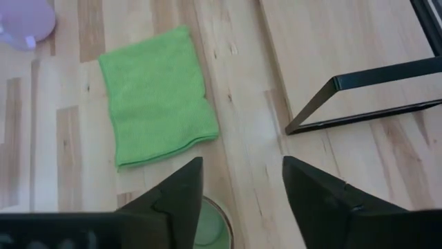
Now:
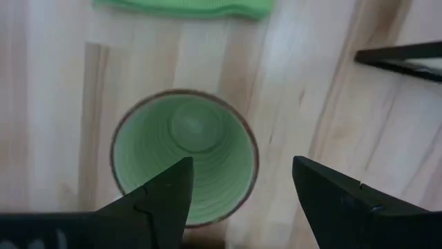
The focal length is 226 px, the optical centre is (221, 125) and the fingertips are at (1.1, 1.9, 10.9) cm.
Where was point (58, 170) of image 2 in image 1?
out of view
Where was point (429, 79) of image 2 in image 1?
[340, 124]
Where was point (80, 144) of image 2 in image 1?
out of view
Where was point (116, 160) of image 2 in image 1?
out of view
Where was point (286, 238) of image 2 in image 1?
out of view
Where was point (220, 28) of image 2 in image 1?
[195, 153]
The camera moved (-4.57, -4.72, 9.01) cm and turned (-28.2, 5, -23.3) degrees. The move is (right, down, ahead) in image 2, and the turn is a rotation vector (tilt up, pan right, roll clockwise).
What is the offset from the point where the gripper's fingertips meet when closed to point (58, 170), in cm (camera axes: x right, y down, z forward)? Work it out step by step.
In image 1: out of view, so can't triangulate
Estimated depth ≈ 24.0 cm
Right of the camera ≈ -17.6 cm
Down from the camera ≈ 4.8 cm
From the fingertips = (right, down, depth) − fingertips = (-17.6, 4.8, 24.0) − (1.1, 1.9, 10.9) = (-18.7, 2.9, 13.1) cm
Would the fingertips close on that exact spot? no
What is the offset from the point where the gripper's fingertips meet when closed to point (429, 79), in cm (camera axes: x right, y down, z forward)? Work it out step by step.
In image 1: (340, 124)
Lens distortion: small
Without the rotation = (340, 124) rotated by (28.2, -5, 23.3) degrees = (337, 57)
Parallax in x = 337 − 429 = -92 px
Pixels from centre = 337 − 221 = 116 px
Depth = (focal length × move right − pixels from centre × move ahead) ÷ parallax = (226 × (-4.57) − 116 × 9.01) ÷ (-92) = (-1032.82 − 1045.16) ÷ (-92) = -2077.98 ÷ (-92) = 22.6 cm
Right of the camera ≈ 21.1 cm
Down from the camera ≈ -4.7 cm
From the fingertips = (right, down, depth) − fingertips = (21.1, -4.7, 22.6) − (1.1, 1.9, 10.9) = (20.0, -6.6, 11.7) cm
Would the fingertips close on that exact spot? no
